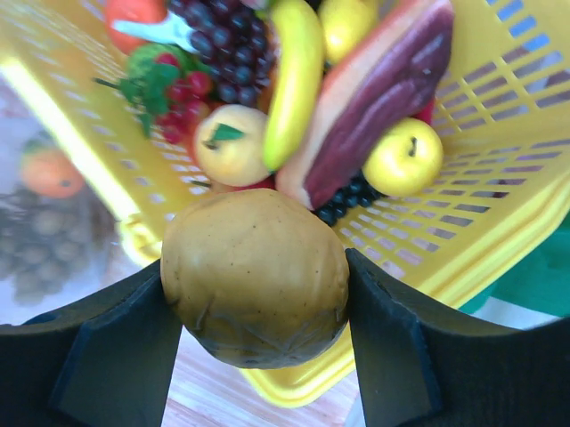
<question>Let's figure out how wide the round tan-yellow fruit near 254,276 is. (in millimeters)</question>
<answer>61 millimeters</answer>
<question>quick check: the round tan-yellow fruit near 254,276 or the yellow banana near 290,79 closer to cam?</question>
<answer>the round tan-yellow fruit</answer>
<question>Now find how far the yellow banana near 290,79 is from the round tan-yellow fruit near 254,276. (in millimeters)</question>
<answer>225 millimeters</answer>
